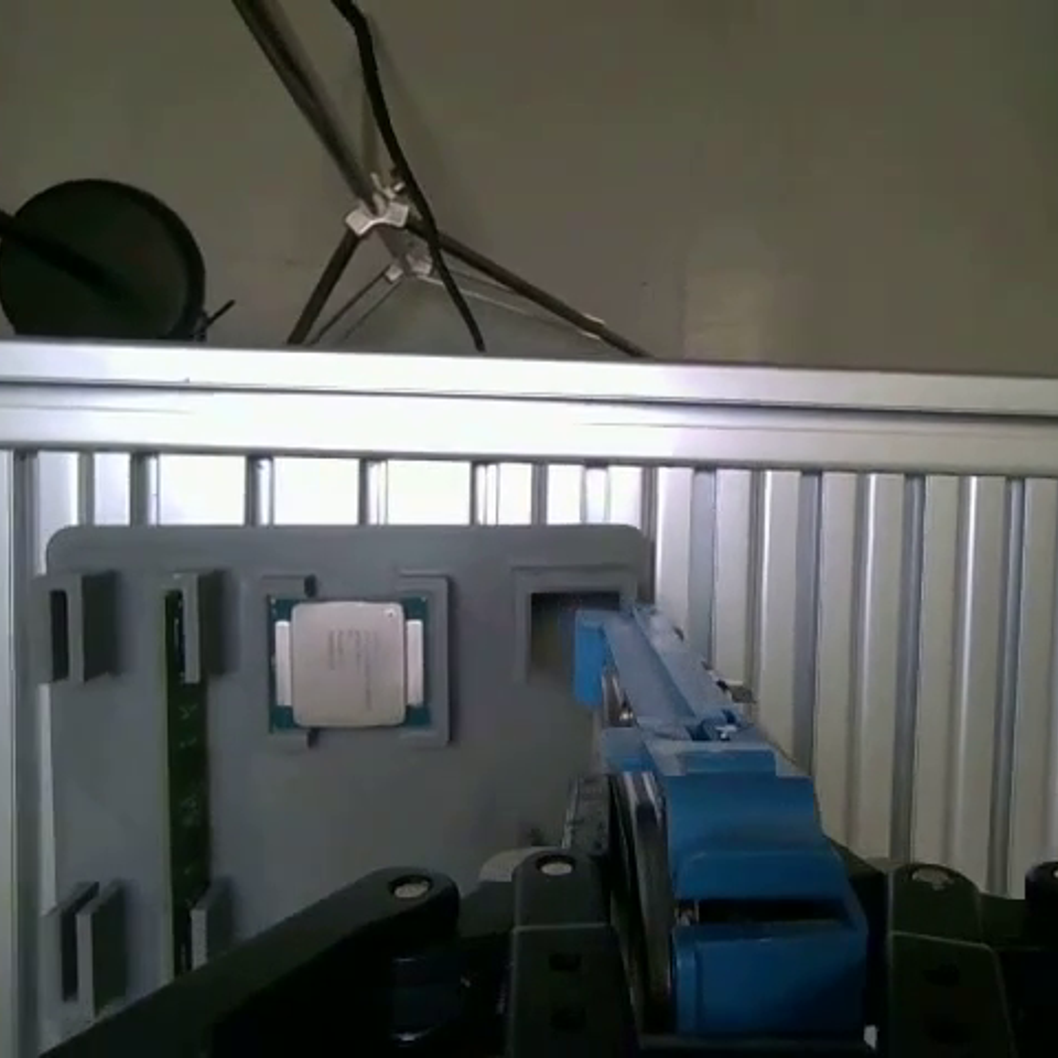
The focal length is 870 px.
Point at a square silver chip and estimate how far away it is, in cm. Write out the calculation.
Pixel: (349, 644)
Edge pixels: (347, 602), (347, 726)
Size in the image = 726 - 602 = 124 px
True size ≈ 4.2 cm
Distance = focal length × true size / size in the image = 870 × 4.2 / 124 = 29.5 cm
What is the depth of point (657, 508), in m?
0.317
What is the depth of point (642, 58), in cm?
112.4
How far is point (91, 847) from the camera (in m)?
0.298
